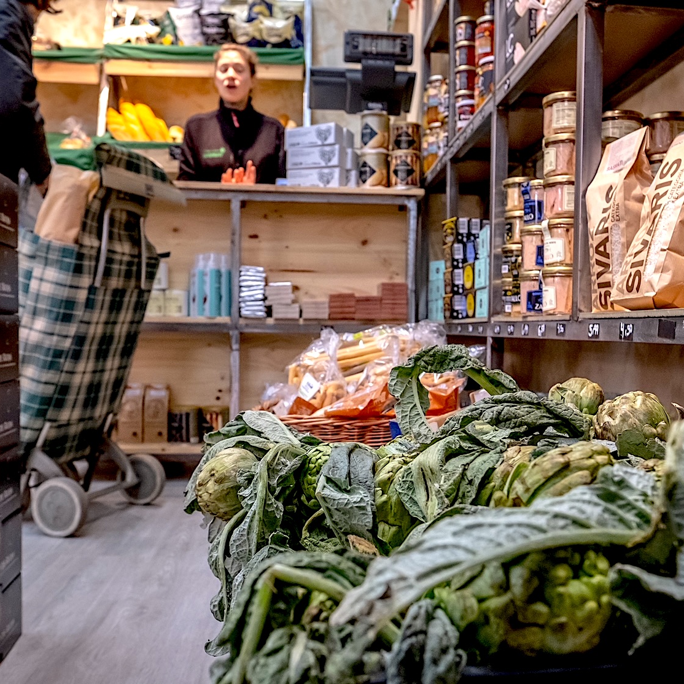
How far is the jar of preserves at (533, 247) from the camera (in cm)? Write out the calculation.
Opposite edges: (532, 224), (533, 269)
True size ≈ 11.6 cm
Size in the image = sqrt((533 - 532)^2 + (269 - 224)^2) = 45 px
Focal length ≈ 670 px
Distance from the camera = focal length * true size / size in the image = 670 * 11.6 / 45 = 172.7 cm
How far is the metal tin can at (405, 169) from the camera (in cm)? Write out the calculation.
Opposite edges: (405, 149), (405, 188)
True size ≈ 21.0 cm
Size in the image = 188 - 149 = 39 px
Distance from the camera = focal length * true size / size in the image = 670 * 21.0 / 39 = 360.8 cm
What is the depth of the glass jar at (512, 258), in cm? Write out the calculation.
Opposite edges: (512, 244), (511, 277)
True size ≈ 10.0 cm
Size in the image = sqrt((512 - 511)^2 + (277 - 244)^2) = 33 px
Distance from the camera = focal length * true size / size in the image = 670 * 10.0 / 33 = 203.0 cm
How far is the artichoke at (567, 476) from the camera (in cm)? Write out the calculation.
Opposite edges: (508, 494), (609, 452)
True size ≈ 7.9 cm
Size in the image = sqrt((609 - 508)^2 + (494 - 452)^2) = 109 px
Distance from the camera = focal length * true size / size in the image = 670 * 7.9 / 109 = 48.6 cm
